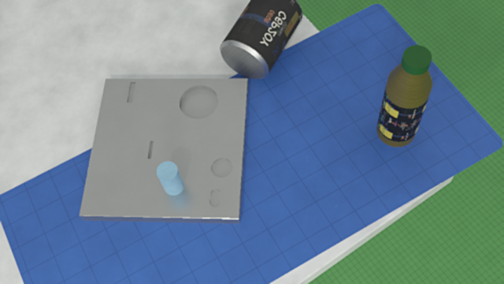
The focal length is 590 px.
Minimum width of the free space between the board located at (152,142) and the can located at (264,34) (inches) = 0.3
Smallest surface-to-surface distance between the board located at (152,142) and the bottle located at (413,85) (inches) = 6.7
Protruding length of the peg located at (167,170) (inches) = 1.8
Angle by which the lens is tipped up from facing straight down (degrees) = 28
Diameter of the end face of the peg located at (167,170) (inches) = 1.0
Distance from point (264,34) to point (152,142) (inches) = 7.9
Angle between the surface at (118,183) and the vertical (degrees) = 90
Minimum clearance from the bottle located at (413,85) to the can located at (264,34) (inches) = 6.0
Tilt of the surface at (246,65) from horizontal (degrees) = 90
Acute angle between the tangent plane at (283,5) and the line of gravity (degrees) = 60
